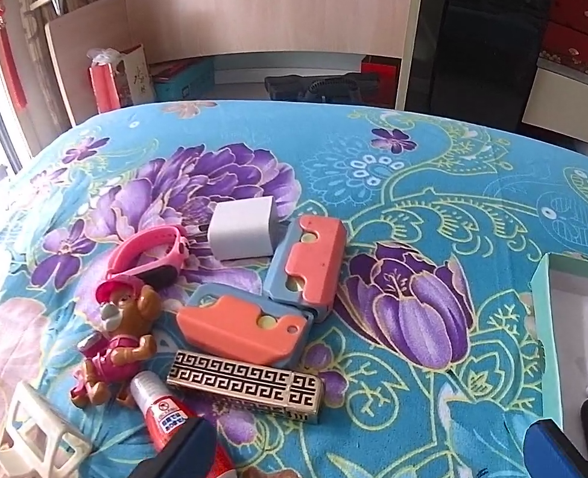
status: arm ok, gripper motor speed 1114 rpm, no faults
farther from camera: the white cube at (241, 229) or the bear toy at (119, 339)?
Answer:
The white cube.
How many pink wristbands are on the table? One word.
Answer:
One
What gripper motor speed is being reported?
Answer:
The gripper motor speed is 1114 rpm.
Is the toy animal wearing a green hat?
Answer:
No, its hat is pink.
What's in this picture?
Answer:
A table with a blue floral cloth holds a toy animal in pink, a pink wristband, a white block, two orange-and-blue objects, a patterned bar and a red tube, with gripper tips at the bottom edge.
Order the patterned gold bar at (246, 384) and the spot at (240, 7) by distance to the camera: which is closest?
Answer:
The patterned gold bar.
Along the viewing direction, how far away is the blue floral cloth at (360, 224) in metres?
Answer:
Around 0.266m.
